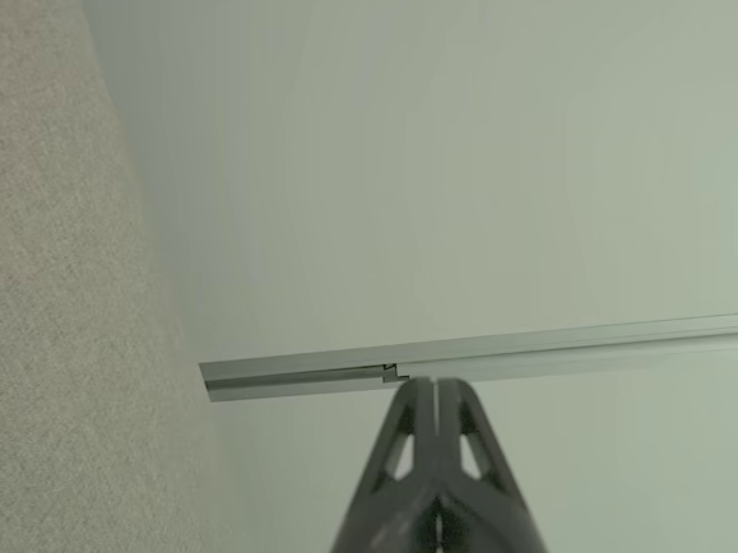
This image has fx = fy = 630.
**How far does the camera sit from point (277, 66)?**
66.6 cm

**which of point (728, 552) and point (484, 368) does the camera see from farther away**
point (728, 552)

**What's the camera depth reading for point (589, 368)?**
81.0 cm

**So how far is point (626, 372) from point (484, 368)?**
20.1 cm

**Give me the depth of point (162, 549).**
33.2 cm

